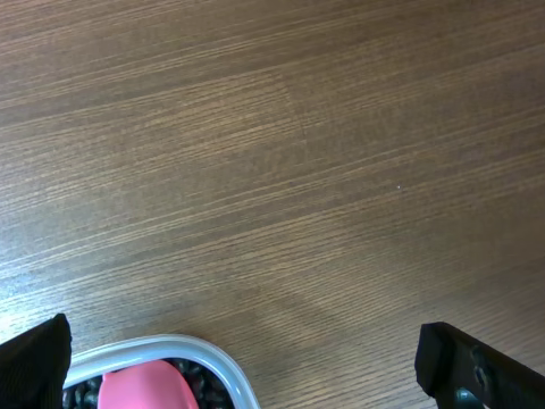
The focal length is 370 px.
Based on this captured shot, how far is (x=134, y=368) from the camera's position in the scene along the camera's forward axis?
7.47 inches

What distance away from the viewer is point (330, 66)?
292 millimetres

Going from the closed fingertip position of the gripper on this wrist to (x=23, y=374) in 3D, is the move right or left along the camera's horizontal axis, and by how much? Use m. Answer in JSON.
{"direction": "left", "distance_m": 0.045}

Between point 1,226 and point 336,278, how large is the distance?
9.75 inches

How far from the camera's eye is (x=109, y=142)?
0.890 feet

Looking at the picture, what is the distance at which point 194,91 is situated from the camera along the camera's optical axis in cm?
28.1

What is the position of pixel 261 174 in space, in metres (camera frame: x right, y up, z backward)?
(-0.008, 0.022, -0.275)

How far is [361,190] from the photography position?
0.278 m

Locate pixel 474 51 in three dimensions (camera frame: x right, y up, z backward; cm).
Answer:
(16.0, 12.2, -30.1)

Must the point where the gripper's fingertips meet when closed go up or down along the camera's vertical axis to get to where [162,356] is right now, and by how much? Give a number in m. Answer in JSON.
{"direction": "down", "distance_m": 0.044}

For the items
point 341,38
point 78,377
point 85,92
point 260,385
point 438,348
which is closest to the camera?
point 438,348

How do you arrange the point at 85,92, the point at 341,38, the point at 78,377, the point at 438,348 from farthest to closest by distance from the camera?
the point at 341,38 → the point at 85,92 → the point at 78,377 → the point at 438,348

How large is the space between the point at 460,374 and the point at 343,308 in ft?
0.608

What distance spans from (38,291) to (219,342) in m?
0.135

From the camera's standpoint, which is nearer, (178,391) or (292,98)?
(178,391)

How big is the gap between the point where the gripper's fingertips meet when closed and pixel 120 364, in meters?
0.127

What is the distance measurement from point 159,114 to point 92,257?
11.7cm

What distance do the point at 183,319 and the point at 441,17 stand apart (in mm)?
310

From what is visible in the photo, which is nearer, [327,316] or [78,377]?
[78,377]

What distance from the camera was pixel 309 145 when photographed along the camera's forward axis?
0.919 ft

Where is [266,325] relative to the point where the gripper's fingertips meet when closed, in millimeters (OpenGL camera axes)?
(2, -50, -164)

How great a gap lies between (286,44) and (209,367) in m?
0.239

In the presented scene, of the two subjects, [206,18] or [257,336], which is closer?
[257,336]

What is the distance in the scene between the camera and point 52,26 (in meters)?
0.283

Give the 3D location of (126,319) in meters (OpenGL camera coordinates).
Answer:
(-0.103, -0.081, -0.253)

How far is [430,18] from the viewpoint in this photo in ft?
0.996

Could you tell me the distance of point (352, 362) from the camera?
0.259 meters
